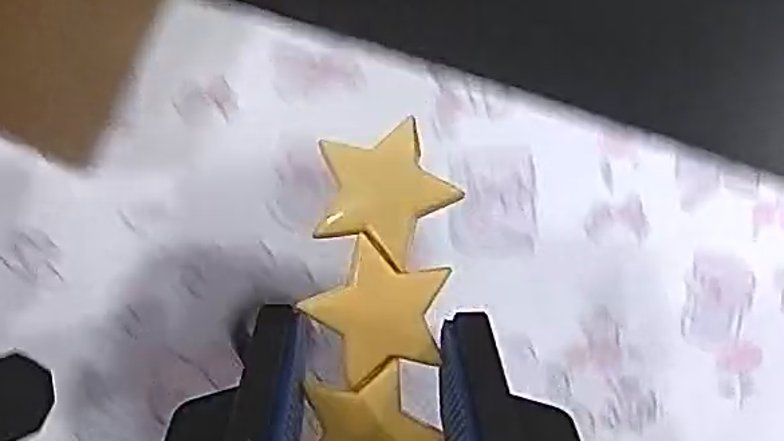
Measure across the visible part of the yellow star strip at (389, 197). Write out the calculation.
Physical size ≈ 2.0 cm
Opposite edges: (385, 255), (394, 127)
Size in pixels = √((394 − 385)² + (255 − 127)²) = 128 px
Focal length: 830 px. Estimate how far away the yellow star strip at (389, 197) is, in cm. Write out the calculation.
Depth = focal length × physical size / size in pixels = 830 × 2.0 / 128 = 13.0 cm
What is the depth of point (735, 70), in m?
0.36
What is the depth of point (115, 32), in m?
0.36
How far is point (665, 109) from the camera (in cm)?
36.1
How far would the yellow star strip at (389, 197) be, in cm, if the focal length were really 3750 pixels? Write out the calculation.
Depth = focal length × physical size / size in pixels = 3750 × 2.0 / 128 = 58.6 cm
